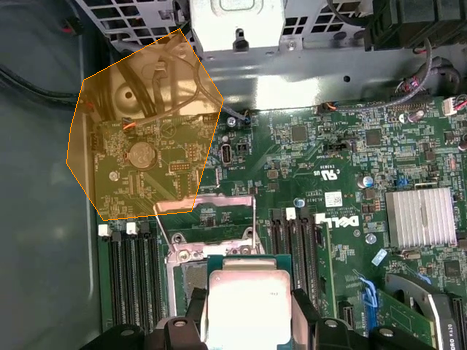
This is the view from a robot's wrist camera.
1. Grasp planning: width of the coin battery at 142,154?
2.2 cm
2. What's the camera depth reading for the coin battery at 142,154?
22.0 cm
